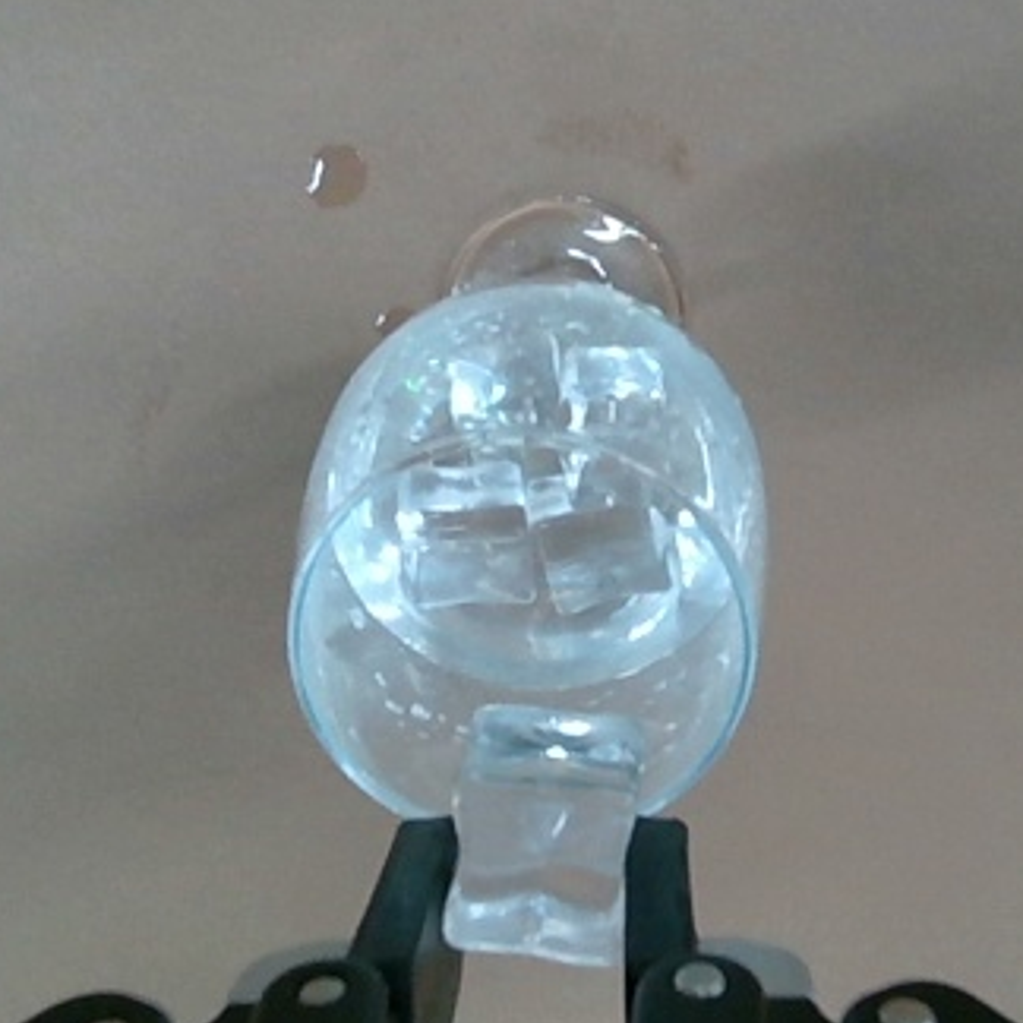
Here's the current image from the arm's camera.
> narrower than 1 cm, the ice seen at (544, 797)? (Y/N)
N
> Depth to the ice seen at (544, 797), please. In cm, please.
About 15.7 cm
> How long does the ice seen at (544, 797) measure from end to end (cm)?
About 3.1 cm
